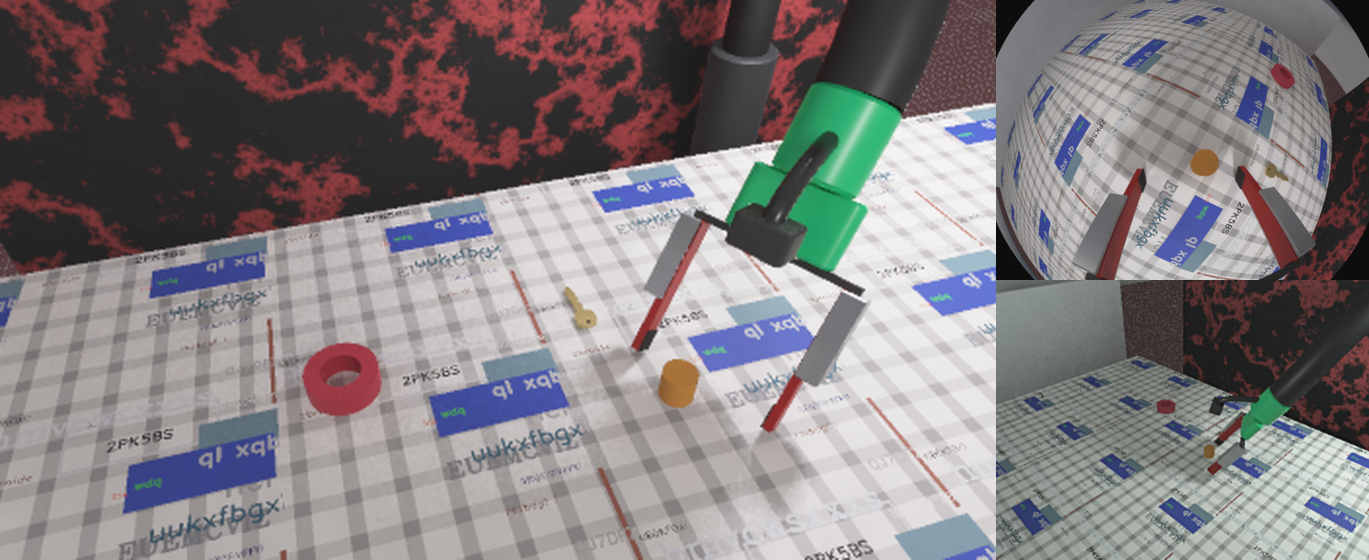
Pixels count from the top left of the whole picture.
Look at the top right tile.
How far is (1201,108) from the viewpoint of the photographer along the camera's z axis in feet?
0.550

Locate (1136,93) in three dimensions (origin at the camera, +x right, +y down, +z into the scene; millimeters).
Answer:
(-69, -70, 173)

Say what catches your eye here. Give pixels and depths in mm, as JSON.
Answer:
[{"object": "key", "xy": [1274, 172], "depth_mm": 141}, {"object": "cylinder", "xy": [1204, 162], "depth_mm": 123}]

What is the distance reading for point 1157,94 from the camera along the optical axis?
0.172 m

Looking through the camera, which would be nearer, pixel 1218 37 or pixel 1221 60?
pixel 1221 60

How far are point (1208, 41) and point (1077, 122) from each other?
0.302 m

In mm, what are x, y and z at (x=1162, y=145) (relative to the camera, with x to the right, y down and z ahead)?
(-24, 7, 153)

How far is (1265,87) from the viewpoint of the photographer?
0.185m

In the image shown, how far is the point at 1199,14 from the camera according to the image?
273mm

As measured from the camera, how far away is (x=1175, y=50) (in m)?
0.203

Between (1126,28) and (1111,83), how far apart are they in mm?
242

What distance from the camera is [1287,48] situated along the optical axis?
0.255m

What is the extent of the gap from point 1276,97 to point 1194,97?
0.157 m

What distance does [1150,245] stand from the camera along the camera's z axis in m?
0.117

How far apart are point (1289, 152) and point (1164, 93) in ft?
0.723

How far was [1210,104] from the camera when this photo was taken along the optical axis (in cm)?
16.9

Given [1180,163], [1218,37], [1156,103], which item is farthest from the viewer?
[1218,37]

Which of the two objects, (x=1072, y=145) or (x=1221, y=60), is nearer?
(x=1072, y=145)
